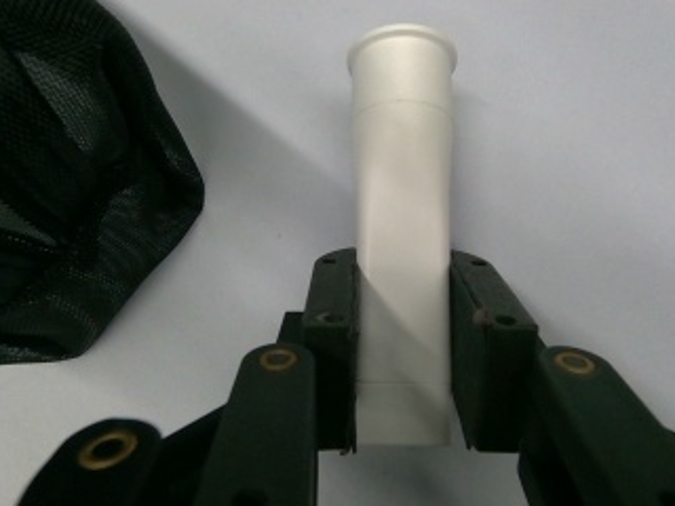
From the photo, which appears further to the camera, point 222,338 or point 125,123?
point 222,338

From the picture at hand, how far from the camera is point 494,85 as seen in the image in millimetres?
126

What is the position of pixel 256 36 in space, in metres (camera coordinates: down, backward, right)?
(-0.063, -0.134, -0.024)

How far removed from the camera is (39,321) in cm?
9.2

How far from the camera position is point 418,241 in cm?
8.3

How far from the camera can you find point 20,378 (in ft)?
0.375

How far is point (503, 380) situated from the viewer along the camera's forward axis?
6.9 centimetres

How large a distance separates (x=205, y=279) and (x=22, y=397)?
5.2cm

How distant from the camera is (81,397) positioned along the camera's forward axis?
0.112 meters

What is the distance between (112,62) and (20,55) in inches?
0.54

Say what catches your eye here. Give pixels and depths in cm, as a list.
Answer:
- white plastic tube (403, 211): 8.4 cm

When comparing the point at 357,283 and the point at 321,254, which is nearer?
the point at 357,283

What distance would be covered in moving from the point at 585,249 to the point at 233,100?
4.04 inches

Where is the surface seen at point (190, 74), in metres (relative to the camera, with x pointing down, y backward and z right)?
(-0.051, -0.132, -0.042)

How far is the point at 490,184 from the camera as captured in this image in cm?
12.0

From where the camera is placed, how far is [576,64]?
0.416 feet

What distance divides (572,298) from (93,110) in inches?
4.32

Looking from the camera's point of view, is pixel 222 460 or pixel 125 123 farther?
pixel 125 123
